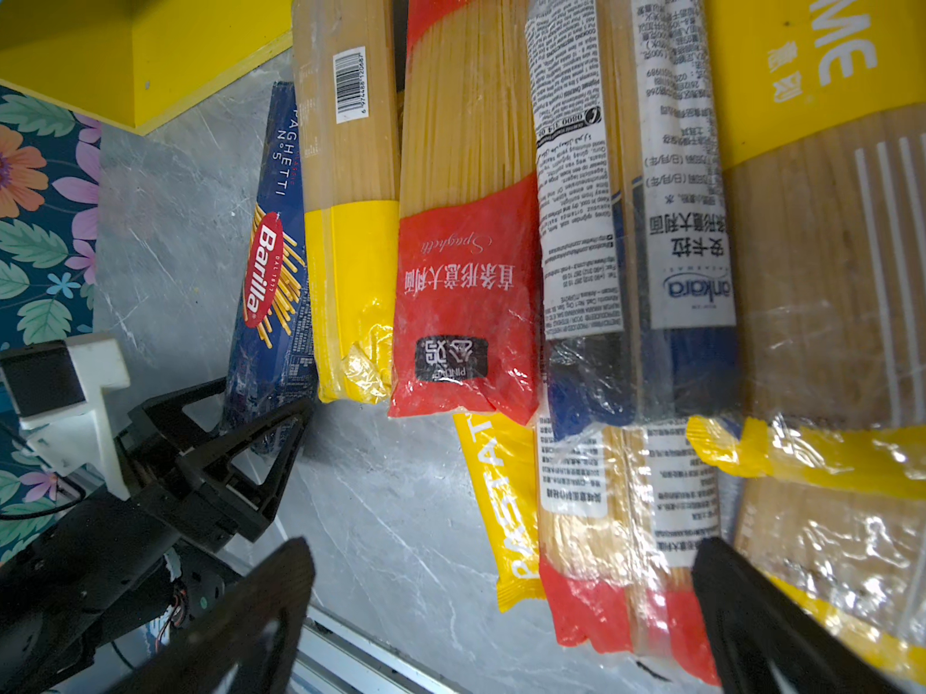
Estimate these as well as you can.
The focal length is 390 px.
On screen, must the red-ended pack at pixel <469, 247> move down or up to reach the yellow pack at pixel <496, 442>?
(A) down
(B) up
(A)
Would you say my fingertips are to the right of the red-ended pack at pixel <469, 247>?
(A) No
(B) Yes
(B)
